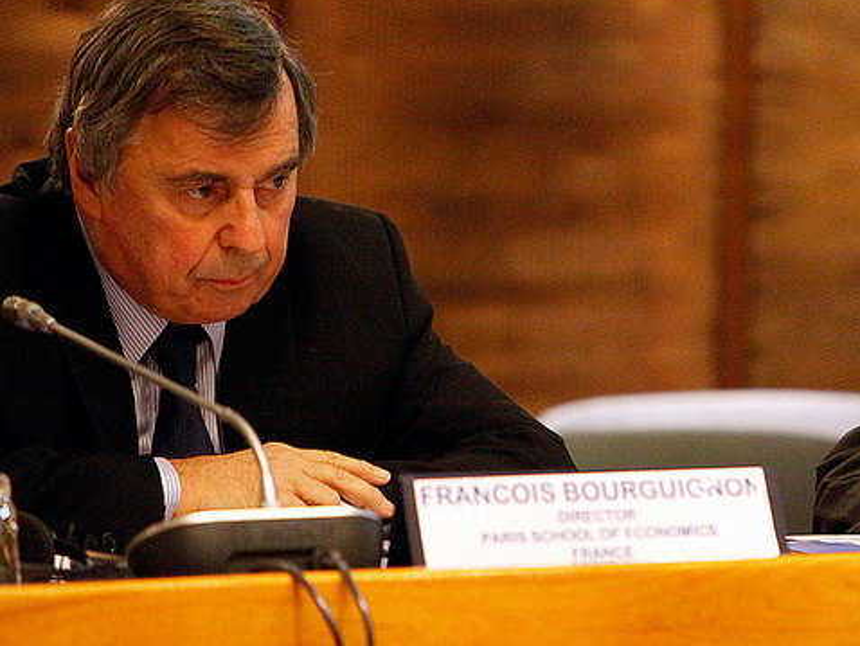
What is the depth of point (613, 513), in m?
5.000
